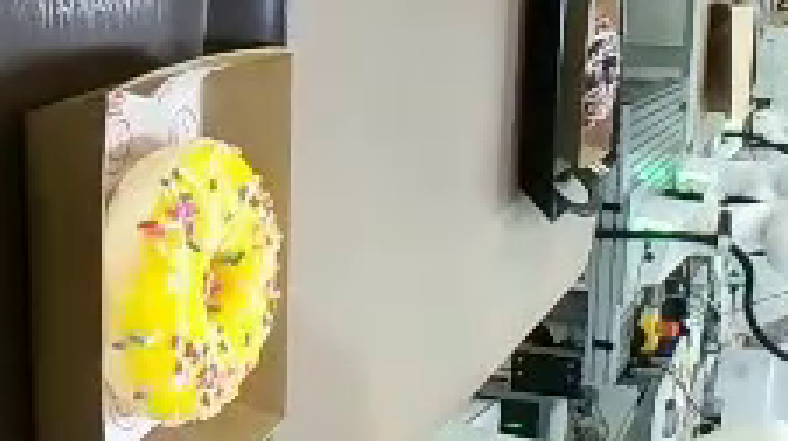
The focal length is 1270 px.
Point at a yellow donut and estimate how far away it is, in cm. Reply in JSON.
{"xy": [190, 239], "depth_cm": 38.4}
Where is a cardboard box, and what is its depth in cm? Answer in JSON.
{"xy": [68, 162], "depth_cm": 33.3}
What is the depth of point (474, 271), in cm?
83.6
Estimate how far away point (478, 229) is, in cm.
84.1
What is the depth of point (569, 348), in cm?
273.7
